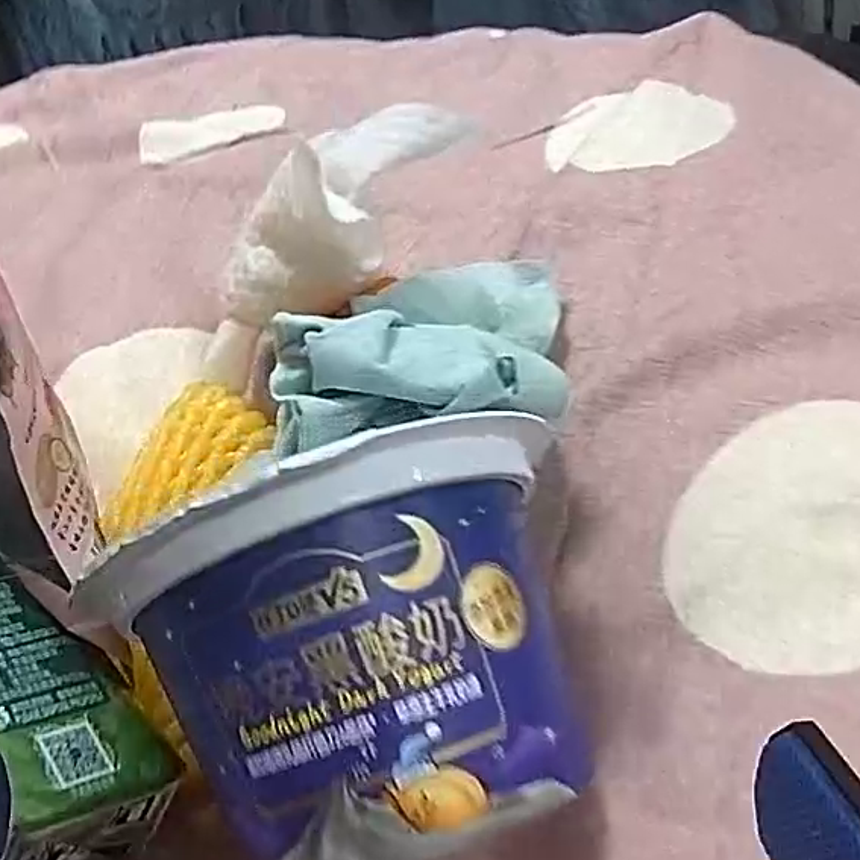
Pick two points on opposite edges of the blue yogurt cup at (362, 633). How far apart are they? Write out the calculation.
True span ~ 6.2 cm
Edge pixels: (288, 456), (453, 851)
Span in the image = sqrt((453 - 288)**2 + (851 - 456)**2) = 428 px
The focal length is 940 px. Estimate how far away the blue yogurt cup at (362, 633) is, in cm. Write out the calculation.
Distance from the camera = focal length * true span / span in the image = 940 * 6.2 / 428 = 13.6 cm
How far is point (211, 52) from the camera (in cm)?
47.2
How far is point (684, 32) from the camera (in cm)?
33.4
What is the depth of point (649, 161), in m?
0.27
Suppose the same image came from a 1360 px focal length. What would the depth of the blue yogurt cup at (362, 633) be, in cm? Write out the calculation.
Distance from the camera = focal length * true span / span in the image = 1360 * 6.2 / 428 = 19.7 cm
